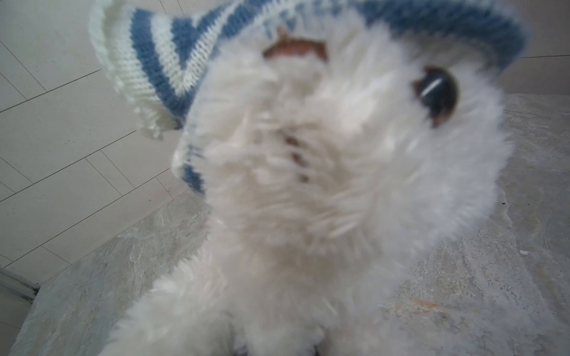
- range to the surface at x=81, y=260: 20.5 inches
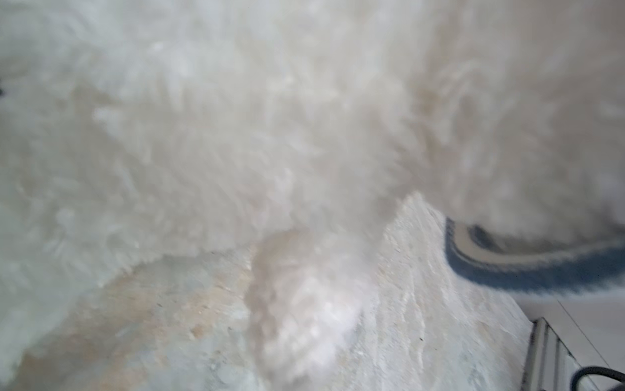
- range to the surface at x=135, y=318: 8.2 inches
